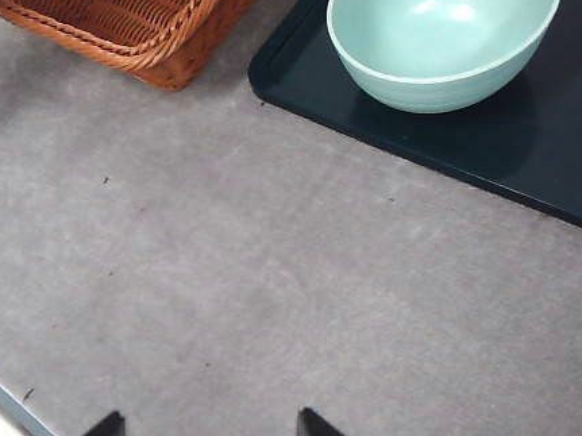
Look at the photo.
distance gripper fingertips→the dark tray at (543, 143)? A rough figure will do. 303 millimeters.
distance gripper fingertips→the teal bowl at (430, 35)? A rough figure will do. 355 millimeters.
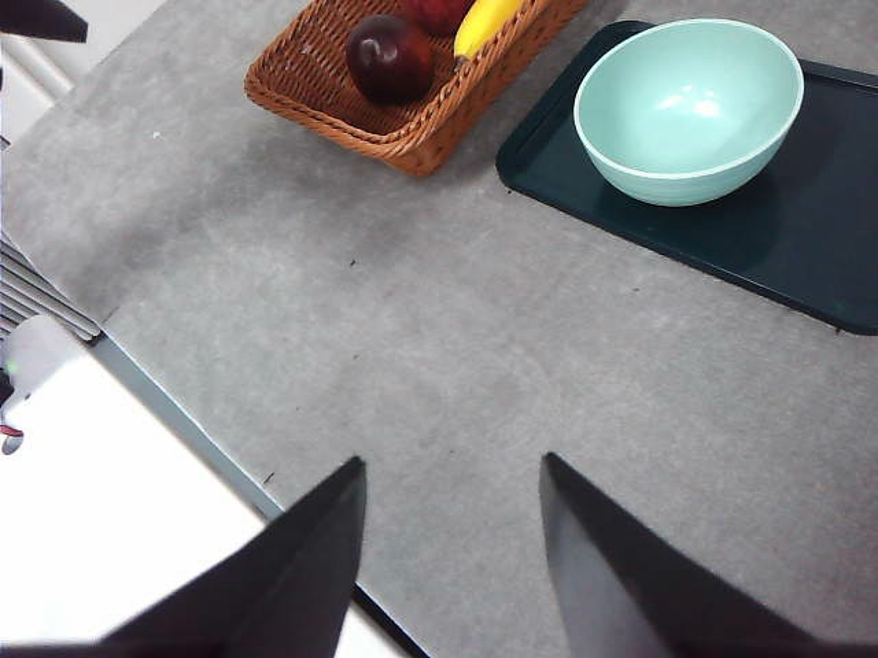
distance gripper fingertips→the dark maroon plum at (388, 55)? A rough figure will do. 406 millimeters.
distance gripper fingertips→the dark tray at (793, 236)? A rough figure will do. 305 millimeters.
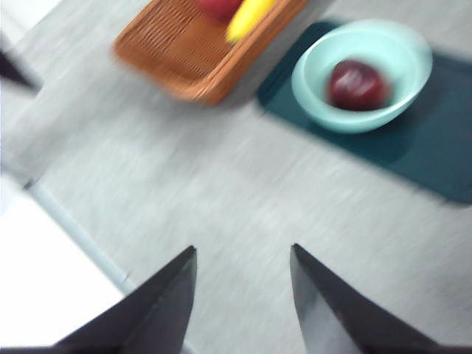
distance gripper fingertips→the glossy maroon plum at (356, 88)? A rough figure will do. 256 millimeters.
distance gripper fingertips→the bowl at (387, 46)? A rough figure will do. 321 millimeters.
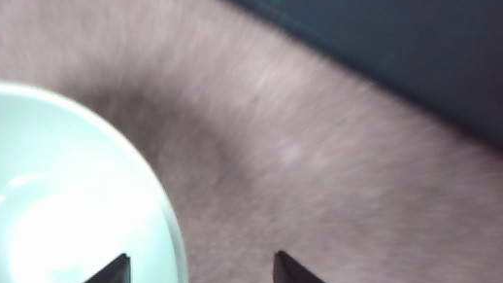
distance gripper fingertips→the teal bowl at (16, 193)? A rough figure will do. 93 millimeters.
